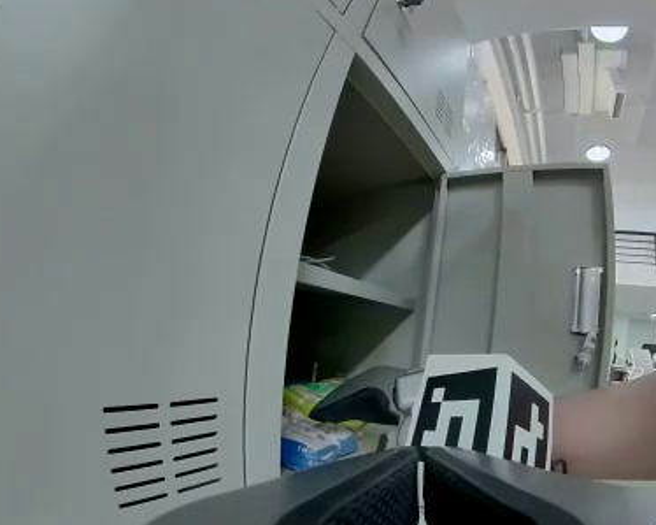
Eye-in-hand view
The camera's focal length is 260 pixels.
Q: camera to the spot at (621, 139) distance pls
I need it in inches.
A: ~130.1in
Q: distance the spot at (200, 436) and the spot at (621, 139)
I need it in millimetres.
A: ~7356mm
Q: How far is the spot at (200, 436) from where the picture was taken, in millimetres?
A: ~141mm
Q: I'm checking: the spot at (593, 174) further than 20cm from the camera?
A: yes
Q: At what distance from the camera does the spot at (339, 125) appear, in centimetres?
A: ~36.2cm
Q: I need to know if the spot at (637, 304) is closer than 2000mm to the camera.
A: no
